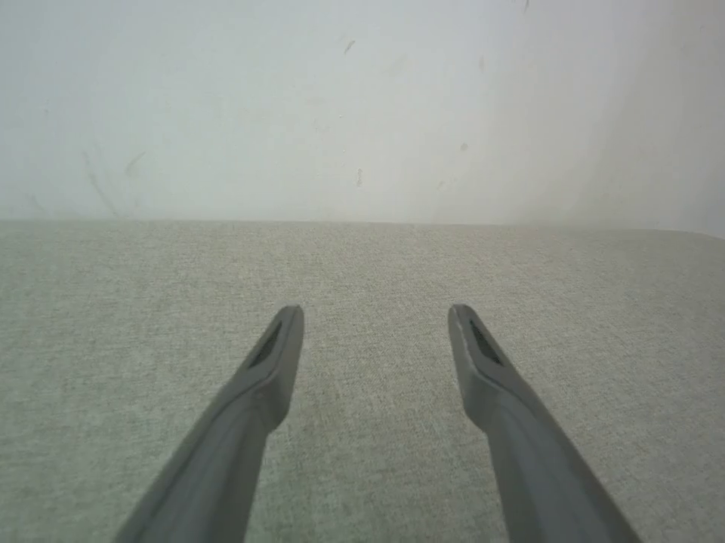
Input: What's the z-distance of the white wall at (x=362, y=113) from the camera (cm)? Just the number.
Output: 41.2
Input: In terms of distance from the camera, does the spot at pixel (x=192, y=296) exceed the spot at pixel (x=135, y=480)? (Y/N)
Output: Y
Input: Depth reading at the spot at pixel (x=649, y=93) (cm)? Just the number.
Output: 48.4
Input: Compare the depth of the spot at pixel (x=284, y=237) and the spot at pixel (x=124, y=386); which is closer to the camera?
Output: spot at pixel (x=124, y=386)
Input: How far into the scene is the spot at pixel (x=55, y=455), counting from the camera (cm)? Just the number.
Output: 11.8
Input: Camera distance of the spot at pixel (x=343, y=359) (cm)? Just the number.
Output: 16.8
